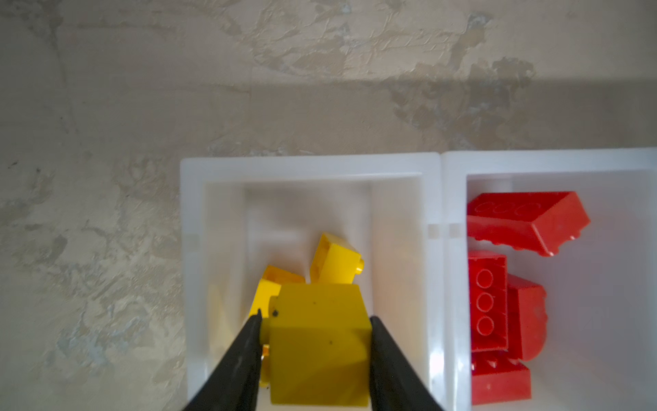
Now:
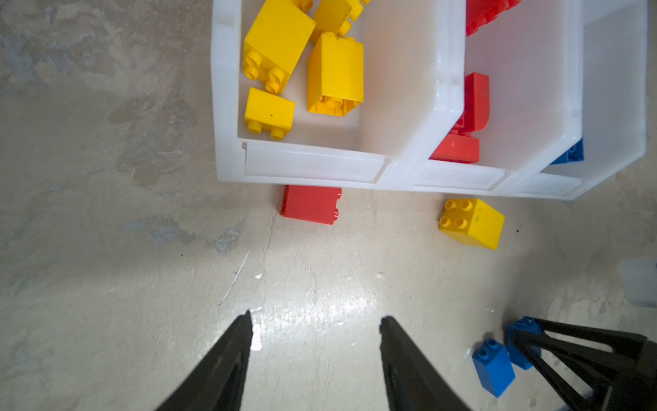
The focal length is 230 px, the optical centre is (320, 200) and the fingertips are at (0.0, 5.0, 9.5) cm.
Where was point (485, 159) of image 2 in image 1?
[539, 396]
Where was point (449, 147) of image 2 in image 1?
[484, 391]
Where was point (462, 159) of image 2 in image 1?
[505, 398]
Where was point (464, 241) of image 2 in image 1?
out of view
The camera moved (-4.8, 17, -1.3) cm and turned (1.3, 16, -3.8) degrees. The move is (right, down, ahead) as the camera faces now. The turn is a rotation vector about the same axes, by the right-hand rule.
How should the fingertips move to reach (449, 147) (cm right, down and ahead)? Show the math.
Same point in image 1: (484, 391)
Lens distortion: small
Without the rotation = (484, 391) rotated by (-1.3, -16, 3.8) degrees = (392, 381)
Parallax in y = 381 - 147 = 234 px
Pixels from centre = 381 - 200 = 181 px
Depth = (focal length * move down - pixels from centre * move ahead) / parallax = (230 * 17 - 181 * (-1.3)) / 234 = (3910 - (-235.3)) / 234 = 4145.3 / 234 = 17.7 cm
Right of the camera ~ 10.0 cm
Down from the camera ~ -3.8 cm
From the fingertips = (right, down, depth) - fingertips = (10.0, -3.8, 17.7) - (0.0, 5.0, 9.5) = (10.0, -8.8, 8.2) cm
If I closed now, would that point be between the fingertips? no
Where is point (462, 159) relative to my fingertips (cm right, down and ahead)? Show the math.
Same point in image 1: (505, 398)
Lens distortion: small
Without the rotation = (505, 398) rotated by (-1.3, -16, 3.8) degrees = (408, 385)
Parallax in y = 385 - 159 = 226 px
Pixels from centre = 385 - 200 = 185 px
Depth = (focal length * move down - pixels from centre * move ahead) / parallax = (230 * 17 - 185 * (-1.3)) / 226 = (3910 - (-240.5)) / 226 = 4150.5 / 226 = 18.4 cm
Right of the camera ~ 11.4 cm
Down from the camera ~ -3.1 cm
From the fingertips = (right, down, depth) - fingertips = (11.4, -3.1, 18.4) - (0.0, 5.0, 9.5) = (11.4, -8.1, 8.9) cm
If I closed now, would that point be between the fingertips? no
